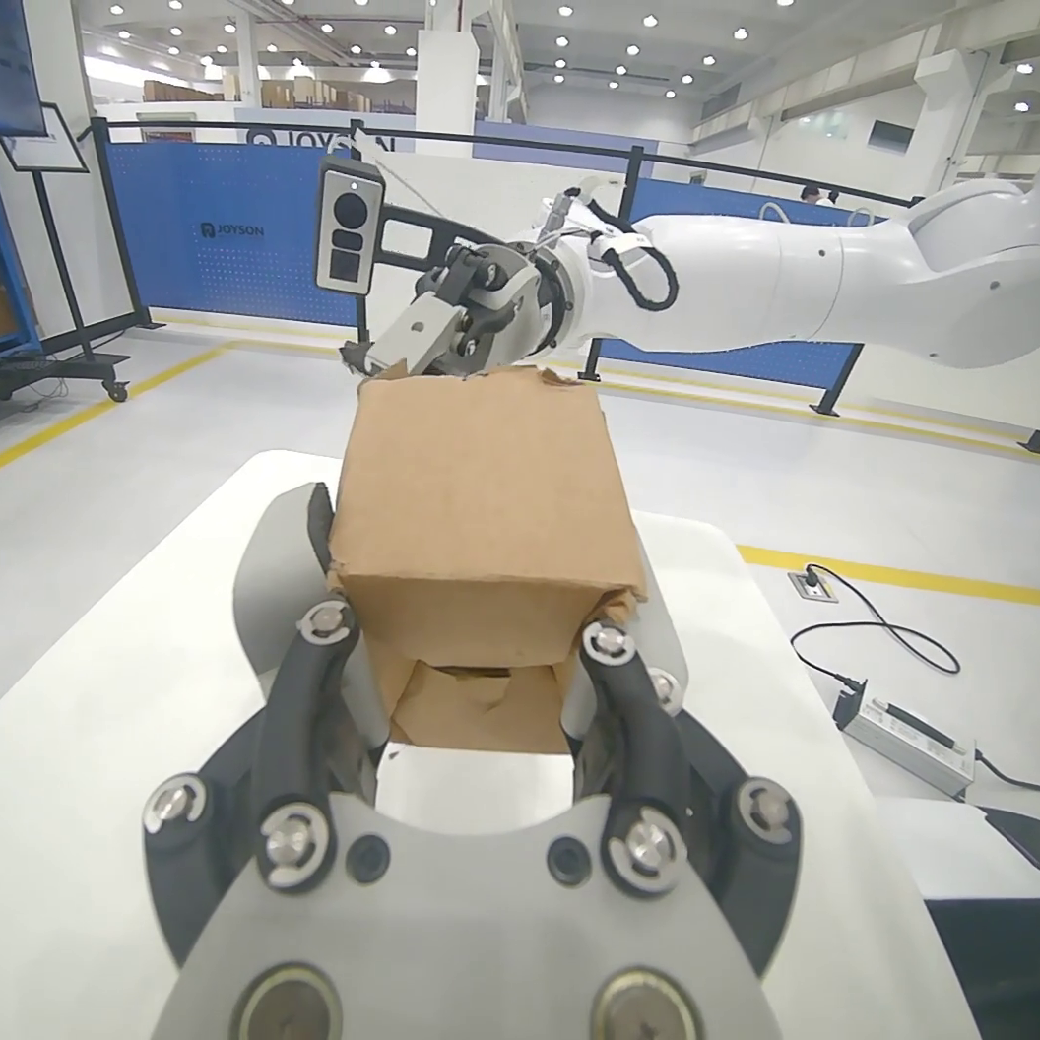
### Tell me the width of the cardboard near (482, 532) in the real world.
Around 6.4 cm

### Guess the length of the cardboard near (482, 532).
Around 10.4 cm

### Estimate the camera's range to the cardboard near (482, 532).
Around 10.1 cm

